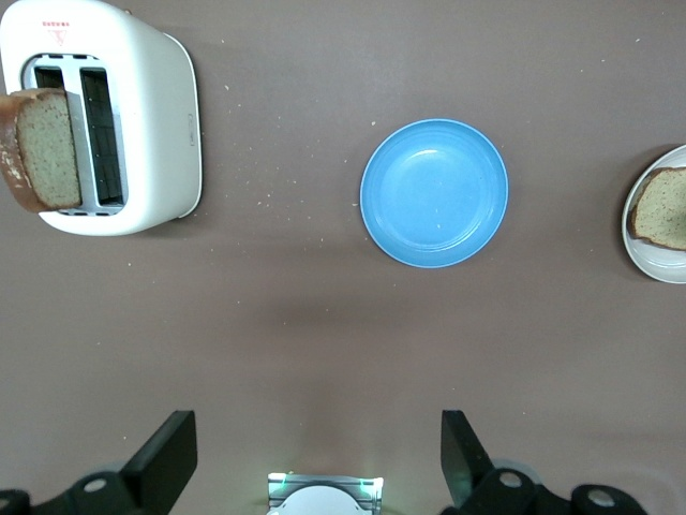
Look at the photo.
Of the two, the spot at (x=64, y=114) and the spot at (x=437, y=387), which one is farther back?
Answer: spot at (x=437, y=387)
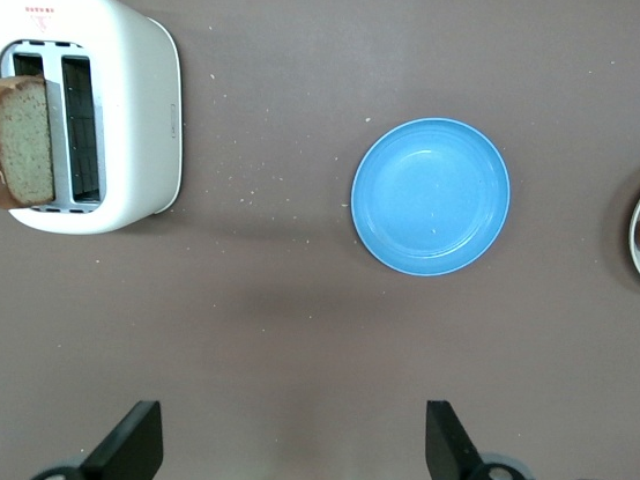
Of the two, the spot at (x=8, y=56) and the spot at (x=357, y=205), which one is farther back?
Answer: spot at (x=357, y=205)
